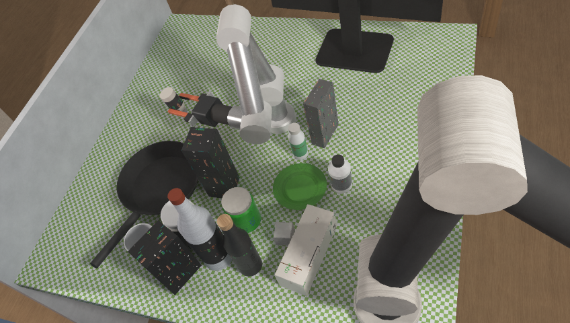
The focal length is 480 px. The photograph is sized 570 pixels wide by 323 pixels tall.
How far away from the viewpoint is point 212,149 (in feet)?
3.655

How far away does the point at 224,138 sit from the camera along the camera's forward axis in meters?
1.396

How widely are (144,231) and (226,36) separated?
1.675ft

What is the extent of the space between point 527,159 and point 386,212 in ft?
2.172

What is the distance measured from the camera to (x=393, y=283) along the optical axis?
814 mm

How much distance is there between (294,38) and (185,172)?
1.963 ft

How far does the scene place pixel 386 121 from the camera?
4.359ft

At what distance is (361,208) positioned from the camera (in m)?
1.188

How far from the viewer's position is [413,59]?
56.82 inches

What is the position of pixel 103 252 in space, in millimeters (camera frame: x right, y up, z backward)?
(-445, -222, -1168)

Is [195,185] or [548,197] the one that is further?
[195,185]

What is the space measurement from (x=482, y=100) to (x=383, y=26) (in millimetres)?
1109

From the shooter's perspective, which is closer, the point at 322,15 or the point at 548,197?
the point at 548,197

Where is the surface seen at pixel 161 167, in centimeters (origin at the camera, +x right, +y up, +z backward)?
(-35.5, -1.8, -137.0)

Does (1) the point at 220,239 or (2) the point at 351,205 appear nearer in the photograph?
(1) the point at 220,239

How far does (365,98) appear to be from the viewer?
1389 millimetres

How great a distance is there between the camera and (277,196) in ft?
4.052
